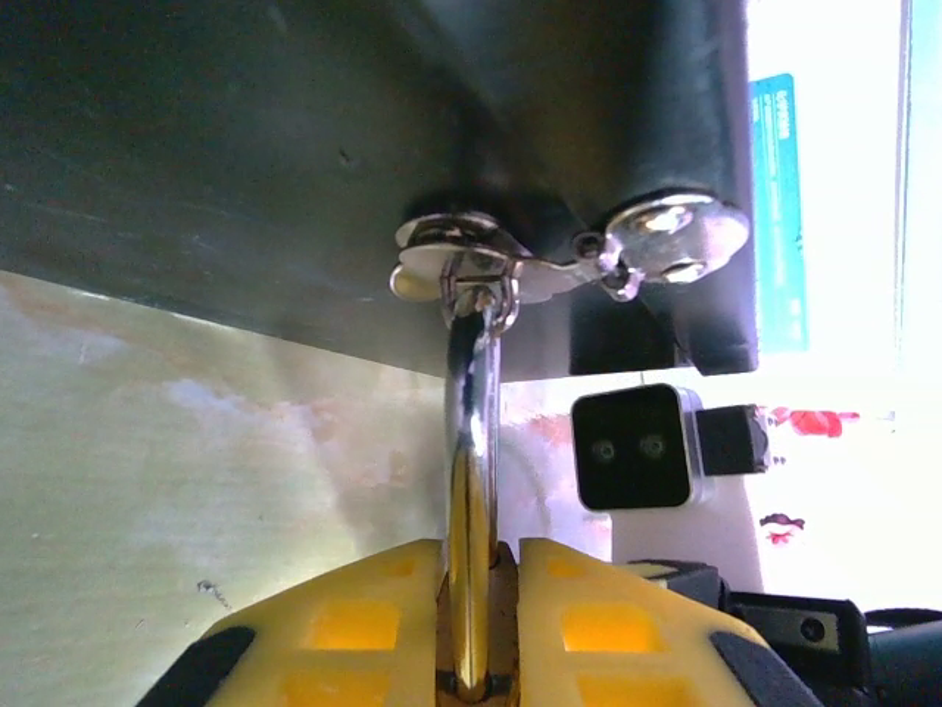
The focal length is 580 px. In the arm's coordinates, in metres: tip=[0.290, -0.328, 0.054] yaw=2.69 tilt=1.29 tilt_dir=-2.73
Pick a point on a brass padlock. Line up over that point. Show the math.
Brass padlock: pixel (471, 604)
Where the gripper would land: (288, 530)
Error right in the image ≈ -0.028 m (as if seen from straight overhead; perspective puts the point's pixel right of the landing spot)
Error up in the image ≈ -0.008 m
Image right, in the arm's axes = (cos(yaw), sin(yaw)) = (cos(2.69), sin(2.69)) = (-0.900, 0.436)
Image up, in the arm's axes = (-sin(yaw), cos(yaw)) = (-0.436, -0.900)
Move = error right × image right + error up × image up = -0.028 × (-0.900, 0.436) + (-0.008) × (-0.436, -0.900) = (0.029, -0.005) m
Goal = tip + move = (0.290, -0.328) + (0.029, -0.005) = (0.319, -0.333) m
Length of the move = √(0.029² + (-0.005)²) = 0.029 m
Lined up before moving (within 0.02 m)? 0.029 ≥ 0.02, so no
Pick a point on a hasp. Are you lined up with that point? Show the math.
Hasp: pixel (471, 273)
Where the gripper would land: (288, 530)
Error right in the image ≈ -0.039 m (as if seen from straight overhead; perspective puts the point's pixel right of the landing spot)
Error up in the image ≈ 0.026 m
Image right, in the arm's axes = (cos(yaw), sin(yaw)) = (cos(2.69), sin(2.69)) = (-0.900, 0.436)
Image up, in the arm's axes = (-sin(yaw), cos(yaw)) = (-0.436, -0.900)
Move = error right × image right + error up × image up = -0.039 × (-0.900, 0.436) + 0.026 × (-0.436, -0.900) = (0.024, -0.040) m
Goal = tip + move = (0.290, -0.328) + (0.024, -0.040) = (0.314, -0.368) m
Length of the move = √(0.024² + (-0.040)²) = 0.047 m
Lined up (within 0.02 m)? 0.047 ≥ 0.02, so no
